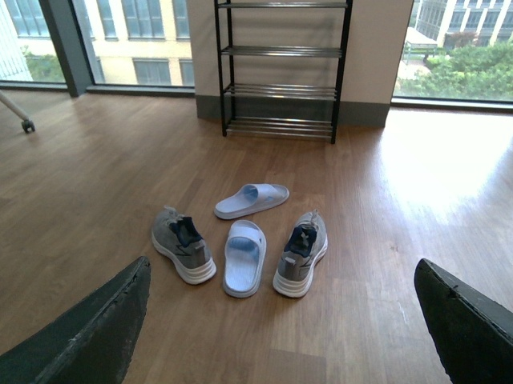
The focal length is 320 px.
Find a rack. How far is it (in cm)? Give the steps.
Location: (323, 128)
Endpoints: (219, 71), (343, 71)
Apparent size = 343 - 219 = 124 px
Actual size ≈ 55.3 cm
Depth = focal length × actual size / apparent size = 320 × 55.3 / 124 = 142.7 cm
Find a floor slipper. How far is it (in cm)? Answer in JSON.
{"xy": [255, 198], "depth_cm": 96.7}
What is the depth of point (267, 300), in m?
0.709
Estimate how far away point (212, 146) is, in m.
1.384
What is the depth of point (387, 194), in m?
1.059
